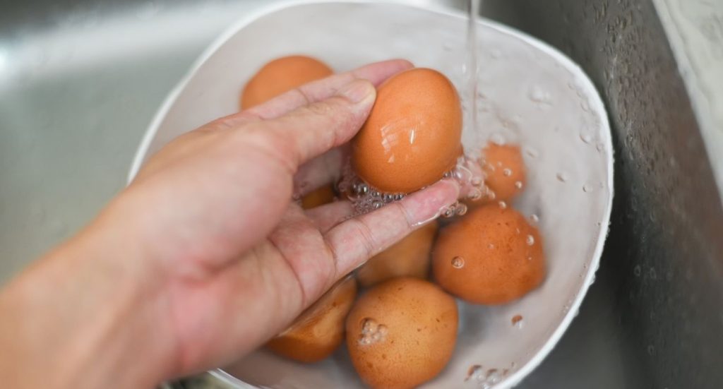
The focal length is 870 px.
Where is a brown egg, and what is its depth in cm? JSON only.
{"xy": [409, 133], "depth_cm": 35.1}
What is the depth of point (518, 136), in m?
0.420
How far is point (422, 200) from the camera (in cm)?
37.4
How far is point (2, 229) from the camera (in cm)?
48.6
